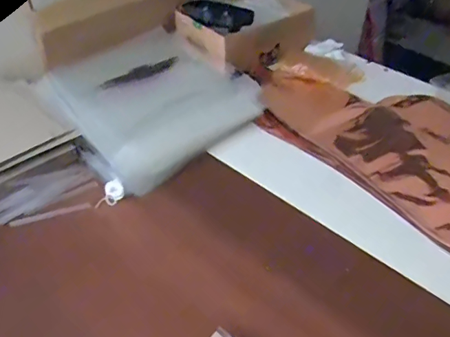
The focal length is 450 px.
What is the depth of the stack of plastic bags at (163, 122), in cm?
57.8
